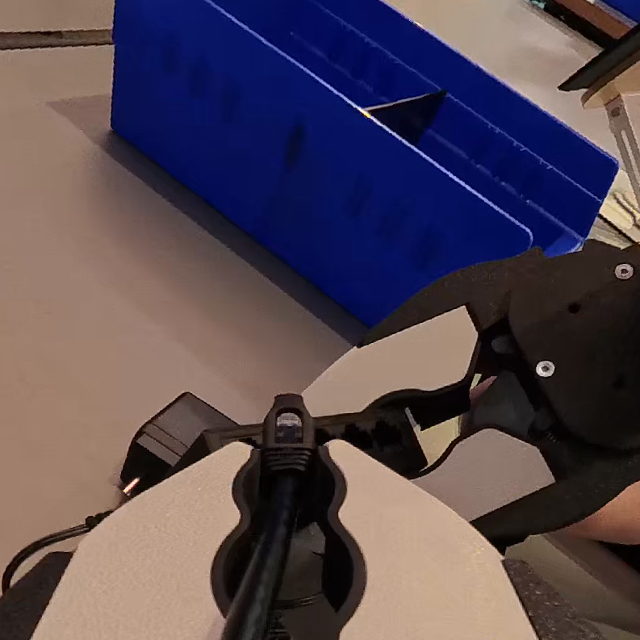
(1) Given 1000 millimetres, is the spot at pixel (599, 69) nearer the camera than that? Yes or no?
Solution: yes
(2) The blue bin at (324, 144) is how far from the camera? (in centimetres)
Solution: Somewhere near 38.0 centimetres.
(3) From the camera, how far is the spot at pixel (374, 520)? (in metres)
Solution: 0.099 metres.
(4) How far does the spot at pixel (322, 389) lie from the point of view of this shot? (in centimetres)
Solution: It's roughly 23.5 centimetres from the lens.
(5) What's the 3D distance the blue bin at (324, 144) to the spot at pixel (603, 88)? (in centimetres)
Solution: It's about 56.1 centimetres.
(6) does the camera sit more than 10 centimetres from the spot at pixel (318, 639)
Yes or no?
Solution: yes
